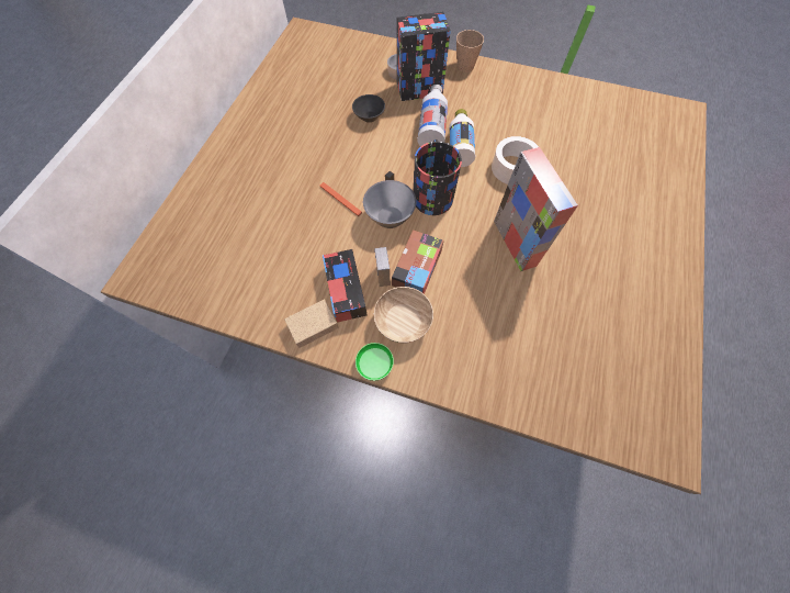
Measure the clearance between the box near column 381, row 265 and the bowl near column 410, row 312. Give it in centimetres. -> 2.6
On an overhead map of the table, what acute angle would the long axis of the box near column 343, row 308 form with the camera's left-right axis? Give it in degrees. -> 76
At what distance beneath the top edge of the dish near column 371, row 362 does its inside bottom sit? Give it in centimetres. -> 1.4
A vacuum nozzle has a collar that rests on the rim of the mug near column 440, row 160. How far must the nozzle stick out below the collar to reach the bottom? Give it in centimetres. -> 11.7
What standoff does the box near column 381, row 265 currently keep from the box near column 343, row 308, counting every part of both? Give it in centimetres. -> 3.7
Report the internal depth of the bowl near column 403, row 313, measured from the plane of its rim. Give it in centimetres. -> 3.5
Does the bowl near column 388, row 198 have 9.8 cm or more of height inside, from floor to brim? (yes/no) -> no
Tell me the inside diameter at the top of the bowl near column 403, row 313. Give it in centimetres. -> 10.9
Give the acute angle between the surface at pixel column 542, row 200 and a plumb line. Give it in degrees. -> 1
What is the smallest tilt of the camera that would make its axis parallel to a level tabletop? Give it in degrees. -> 66
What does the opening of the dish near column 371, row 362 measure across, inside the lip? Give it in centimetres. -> 6.8
